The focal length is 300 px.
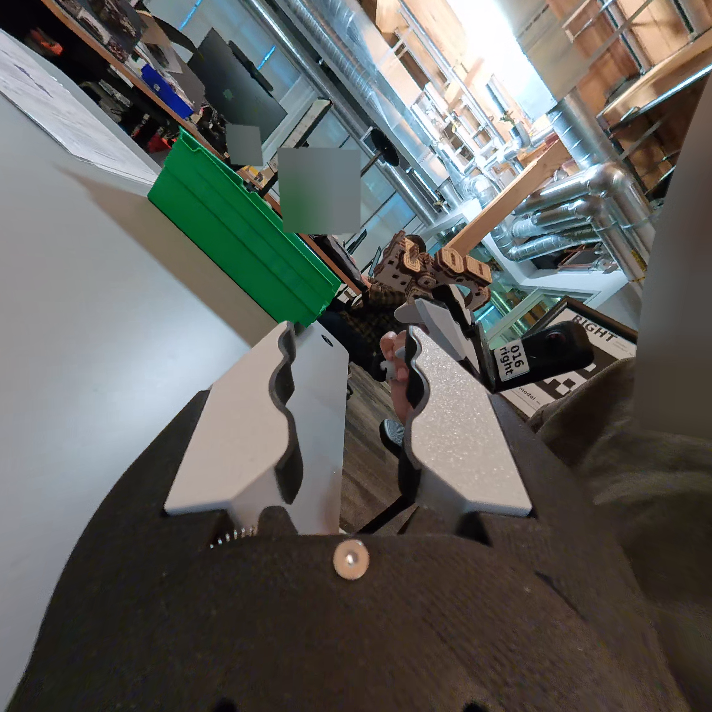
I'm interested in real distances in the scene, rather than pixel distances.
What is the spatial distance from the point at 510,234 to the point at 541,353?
421.2cm

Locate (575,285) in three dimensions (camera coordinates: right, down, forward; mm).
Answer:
(2379, -762, 3240)

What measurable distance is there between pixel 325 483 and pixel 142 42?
3.178 meters

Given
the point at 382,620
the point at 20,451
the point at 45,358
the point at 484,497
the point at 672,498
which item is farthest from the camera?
the point at 672,498

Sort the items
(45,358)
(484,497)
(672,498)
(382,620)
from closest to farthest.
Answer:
(382,620) → (484,497) → (45,358) → (672,498)

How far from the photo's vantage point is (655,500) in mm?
221

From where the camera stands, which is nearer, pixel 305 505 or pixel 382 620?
pixel 382 620

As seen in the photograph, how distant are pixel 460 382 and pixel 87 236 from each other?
1.033 ft

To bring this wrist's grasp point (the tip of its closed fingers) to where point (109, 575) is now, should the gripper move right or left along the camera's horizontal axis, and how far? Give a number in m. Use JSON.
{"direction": "left", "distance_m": 0.042}

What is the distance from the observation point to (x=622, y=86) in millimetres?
2384

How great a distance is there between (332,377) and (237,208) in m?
0.274

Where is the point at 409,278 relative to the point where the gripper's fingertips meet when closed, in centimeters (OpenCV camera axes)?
(3.5, -3.7, 4.6)

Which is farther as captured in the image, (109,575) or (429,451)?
(429,451)

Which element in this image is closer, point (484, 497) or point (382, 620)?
point (382, 620)

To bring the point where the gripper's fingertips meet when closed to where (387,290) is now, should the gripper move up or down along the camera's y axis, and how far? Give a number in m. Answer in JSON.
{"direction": "up", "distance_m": 0.388}

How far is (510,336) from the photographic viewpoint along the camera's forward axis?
4298mm

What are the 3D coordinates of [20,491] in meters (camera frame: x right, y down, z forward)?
(-0.120, 0.048, 0.107)

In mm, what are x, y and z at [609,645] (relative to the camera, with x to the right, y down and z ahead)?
(37, 43, 44)

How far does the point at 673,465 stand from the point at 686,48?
3244mm

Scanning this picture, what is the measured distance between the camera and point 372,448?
7.891 ft

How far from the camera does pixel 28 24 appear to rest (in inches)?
59.98

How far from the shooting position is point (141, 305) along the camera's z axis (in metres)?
0.235

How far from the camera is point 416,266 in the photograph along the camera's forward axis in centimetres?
18.7

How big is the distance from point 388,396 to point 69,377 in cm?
422.8

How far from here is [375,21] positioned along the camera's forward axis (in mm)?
3809

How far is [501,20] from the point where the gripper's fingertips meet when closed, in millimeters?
2936

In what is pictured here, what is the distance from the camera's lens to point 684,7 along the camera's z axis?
1.834 meters
